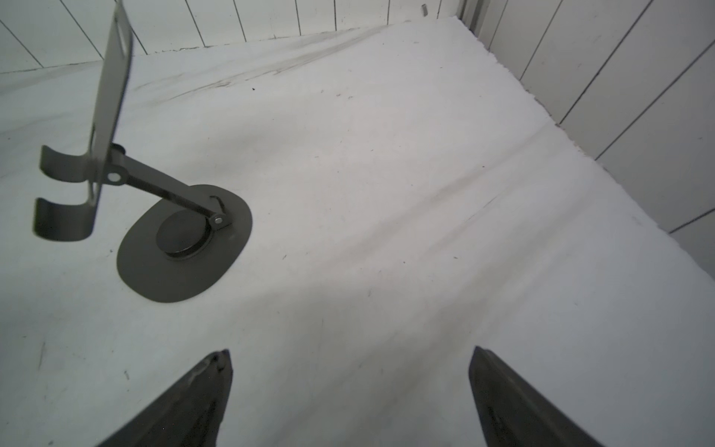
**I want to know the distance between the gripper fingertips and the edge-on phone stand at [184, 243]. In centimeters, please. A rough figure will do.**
14 cm

